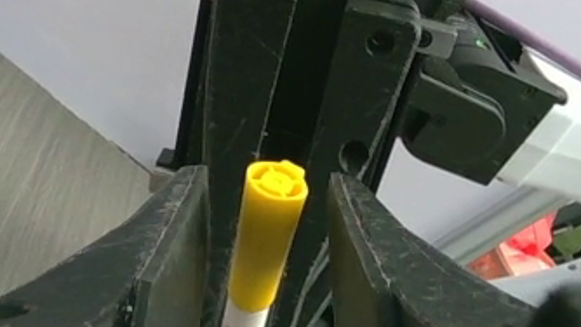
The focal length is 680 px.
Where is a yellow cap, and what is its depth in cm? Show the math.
Location: (277, 190)
Edge pixels: (236, 231), (291, 240)
Size in pixels = sqrt((291 - 236)^2 + (240 - 231)^2) = 56 px
Physical size: about 1.1 cm
Depth = focal length * physical size / size in pixels = 680 * 1.1 / 56 = 13.4 cm
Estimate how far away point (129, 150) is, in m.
0.729
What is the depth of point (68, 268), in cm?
8.9
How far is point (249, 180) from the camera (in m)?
0.131
